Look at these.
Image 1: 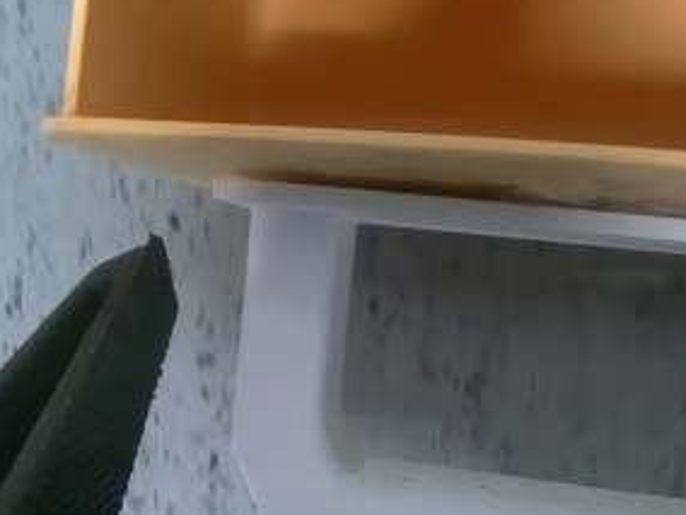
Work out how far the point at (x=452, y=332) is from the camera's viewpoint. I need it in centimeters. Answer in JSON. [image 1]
{"answer_cm": 16.3}
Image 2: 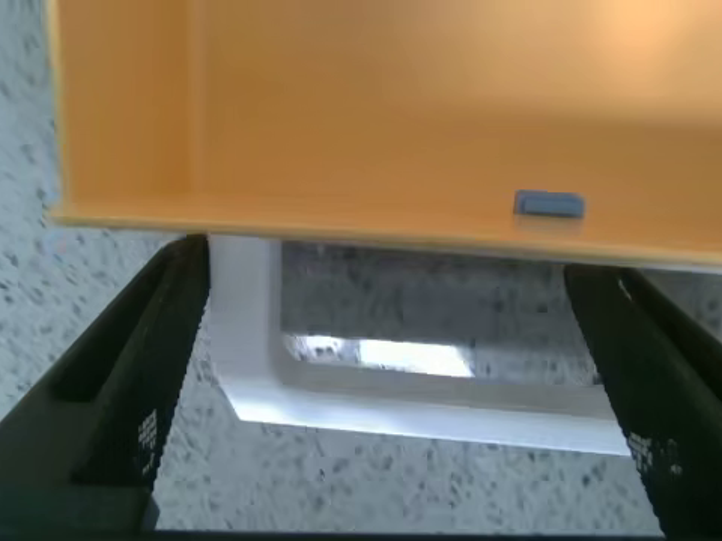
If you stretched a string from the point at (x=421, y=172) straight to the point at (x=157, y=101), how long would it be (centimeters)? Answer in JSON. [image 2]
{"answer_cm": 7.2}
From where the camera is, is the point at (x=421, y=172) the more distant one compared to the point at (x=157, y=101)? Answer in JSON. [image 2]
{"answer": true}
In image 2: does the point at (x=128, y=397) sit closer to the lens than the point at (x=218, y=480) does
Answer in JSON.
{"answer": true}
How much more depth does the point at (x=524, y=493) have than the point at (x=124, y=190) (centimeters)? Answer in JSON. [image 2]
{"answer_cm": 6.6}
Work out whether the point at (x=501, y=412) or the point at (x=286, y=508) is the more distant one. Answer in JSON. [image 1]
{"answer": "point at (x=501, y=412)"}
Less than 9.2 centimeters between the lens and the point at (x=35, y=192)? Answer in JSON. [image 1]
{"answer": false}
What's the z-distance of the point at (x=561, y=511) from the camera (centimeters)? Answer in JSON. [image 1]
{"answer_cm": 12.4}
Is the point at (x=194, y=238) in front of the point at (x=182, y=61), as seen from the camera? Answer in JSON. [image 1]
{"answer": false}
